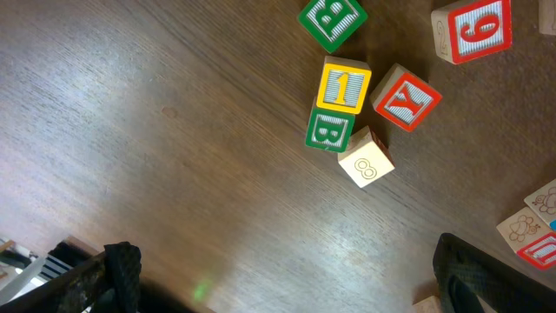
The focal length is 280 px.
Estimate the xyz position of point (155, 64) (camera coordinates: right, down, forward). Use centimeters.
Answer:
(-10.1, -7.6, 23.1)

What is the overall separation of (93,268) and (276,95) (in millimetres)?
178

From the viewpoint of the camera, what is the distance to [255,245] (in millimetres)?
309

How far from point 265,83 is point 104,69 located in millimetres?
142

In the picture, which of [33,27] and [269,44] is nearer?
[269,44]

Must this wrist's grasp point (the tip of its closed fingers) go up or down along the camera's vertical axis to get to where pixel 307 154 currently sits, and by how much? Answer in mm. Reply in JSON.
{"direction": "up", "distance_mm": 36}

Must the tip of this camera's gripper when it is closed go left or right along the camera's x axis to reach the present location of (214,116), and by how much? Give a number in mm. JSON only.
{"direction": "left", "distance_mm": 55}

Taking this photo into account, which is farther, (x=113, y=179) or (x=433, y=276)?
(x=113, y=179)

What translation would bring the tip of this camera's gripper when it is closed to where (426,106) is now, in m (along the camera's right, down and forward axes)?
(0.096, -0.066, 0.086)

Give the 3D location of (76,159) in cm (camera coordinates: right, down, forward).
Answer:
(-21.5, 0.3, 29.6)

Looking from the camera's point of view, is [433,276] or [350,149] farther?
[350,149]

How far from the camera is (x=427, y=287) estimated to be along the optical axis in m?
0.295

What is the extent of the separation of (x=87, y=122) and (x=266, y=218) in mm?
199

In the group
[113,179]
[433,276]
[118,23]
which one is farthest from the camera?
[113,179]

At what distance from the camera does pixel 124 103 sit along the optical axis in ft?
0.831

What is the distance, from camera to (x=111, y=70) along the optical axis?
0.241 m

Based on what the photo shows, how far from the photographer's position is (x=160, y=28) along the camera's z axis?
21.7 cm

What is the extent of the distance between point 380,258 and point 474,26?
22.1cm

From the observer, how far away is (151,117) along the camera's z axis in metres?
0.255

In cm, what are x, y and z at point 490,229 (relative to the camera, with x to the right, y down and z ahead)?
(19.0, 6.5, 25.0)

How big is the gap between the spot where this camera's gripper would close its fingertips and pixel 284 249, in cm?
22.1

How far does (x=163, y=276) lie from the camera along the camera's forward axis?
36.6 centimetres

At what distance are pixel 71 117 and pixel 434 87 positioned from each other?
0.322 meters

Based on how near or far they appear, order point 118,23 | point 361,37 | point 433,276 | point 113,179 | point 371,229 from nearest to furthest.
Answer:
point 433,276, point 361,37, point 118,23, point 371,229, point 113,179

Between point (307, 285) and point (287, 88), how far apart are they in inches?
9.07

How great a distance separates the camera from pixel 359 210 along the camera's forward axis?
0.868 ft

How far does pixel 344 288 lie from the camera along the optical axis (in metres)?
0.318
